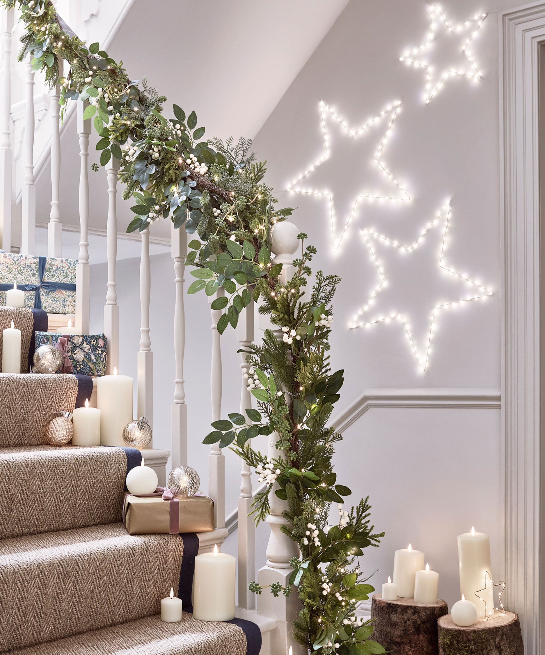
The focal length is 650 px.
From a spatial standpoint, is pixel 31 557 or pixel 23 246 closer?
pixel 31 557

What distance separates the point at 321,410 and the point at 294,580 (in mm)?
356

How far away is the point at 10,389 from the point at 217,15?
175 centimetres

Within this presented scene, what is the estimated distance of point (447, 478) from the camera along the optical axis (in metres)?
2.37

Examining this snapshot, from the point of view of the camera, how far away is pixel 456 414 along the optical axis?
7.79 feet

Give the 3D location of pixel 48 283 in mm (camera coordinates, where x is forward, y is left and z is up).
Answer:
(1861, 643, 126)

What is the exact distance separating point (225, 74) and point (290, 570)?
211 centimetres

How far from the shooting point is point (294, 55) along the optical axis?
2865 millimetres

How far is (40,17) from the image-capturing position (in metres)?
1.77

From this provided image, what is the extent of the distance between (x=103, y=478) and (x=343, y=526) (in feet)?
1.78

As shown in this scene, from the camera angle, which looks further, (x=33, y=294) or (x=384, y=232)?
(x=384, y=232)

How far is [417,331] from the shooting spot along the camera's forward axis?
249cm

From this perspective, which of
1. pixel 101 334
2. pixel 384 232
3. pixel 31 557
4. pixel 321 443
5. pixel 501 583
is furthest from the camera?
pixel 384 232

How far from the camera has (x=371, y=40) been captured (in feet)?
8.91

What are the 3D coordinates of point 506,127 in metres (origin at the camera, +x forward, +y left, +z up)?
(2.31, -0.83, 0.71)

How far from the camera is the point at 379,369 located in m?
2.58

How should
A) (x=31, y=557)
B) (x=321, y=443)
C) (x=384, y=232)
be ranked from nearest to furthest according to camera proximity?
(x=31, y=557) < (x=321, y=443) < (x=384, y=232)

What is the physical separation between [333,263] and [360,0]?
112cm

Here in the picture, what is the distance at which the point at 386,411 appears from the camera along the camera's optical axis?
2541mm

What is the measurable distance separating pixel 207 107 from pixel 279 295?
1.70m

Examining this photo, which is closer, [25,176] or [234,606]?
[234,606]

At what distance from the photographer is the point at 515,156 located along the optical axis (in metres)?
2.29

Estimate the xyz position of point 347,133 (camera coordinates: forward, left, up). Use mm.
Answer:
(2748, -318, 818)
